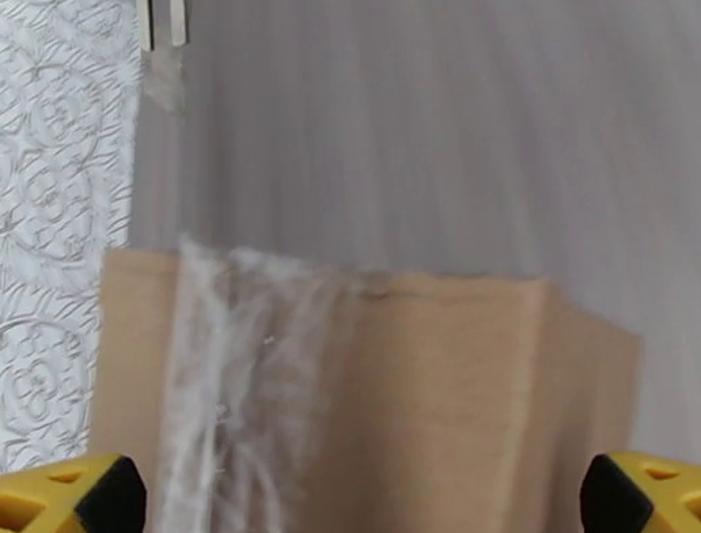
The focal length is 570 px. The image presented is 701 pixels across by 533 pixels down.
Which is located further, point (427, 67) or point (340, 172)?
point (340, 172)

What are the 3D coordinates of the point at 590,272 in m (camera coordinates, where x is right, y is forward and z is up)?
(0.107, 0.241, -0.004)

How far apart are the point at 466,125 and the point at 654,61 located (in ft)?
0.349

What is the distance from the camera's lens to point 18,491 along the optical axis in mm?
72

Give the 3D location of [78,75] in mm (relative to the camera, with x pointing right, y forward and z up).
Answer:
(-271, 495, 183)

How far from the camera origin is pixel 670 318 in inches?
8.46

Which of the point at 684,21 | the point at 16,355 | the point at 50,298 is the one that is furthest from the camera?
the point at 50,298

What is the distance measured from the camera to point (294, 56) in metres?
0.387

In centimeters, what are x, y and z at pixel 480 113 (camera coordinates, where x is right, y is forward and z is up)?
(6.9, 29.0, 8.0)

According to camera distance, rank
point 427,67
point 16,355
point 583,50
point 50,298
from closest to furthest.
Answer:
point 583,50 < point 427,67 < point 16,355 < point 50,298

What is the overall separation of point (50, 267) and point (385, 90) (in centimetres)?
31.0

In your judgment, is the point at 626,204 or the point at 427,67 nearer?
the point at 626,204

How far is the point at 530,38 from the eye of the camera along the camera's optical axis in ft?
0.914

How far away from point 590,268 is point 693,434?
0.090m

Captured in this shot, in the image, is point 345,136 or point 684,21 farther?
point 345,136

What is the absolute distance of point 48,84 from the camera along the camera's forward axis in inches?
18.24

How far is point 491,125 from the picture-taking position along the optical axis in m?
0.285

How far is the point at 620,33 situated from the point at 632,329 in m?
0.147

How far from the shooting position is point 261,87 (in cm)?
40.2

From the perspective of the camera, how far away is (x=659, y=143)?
229 mm

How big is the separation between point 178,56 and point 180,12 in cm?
1.3

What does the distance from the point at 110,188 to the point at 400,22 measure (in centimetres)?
31.7

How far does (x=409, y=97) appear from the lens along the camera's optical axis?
1.047 feet
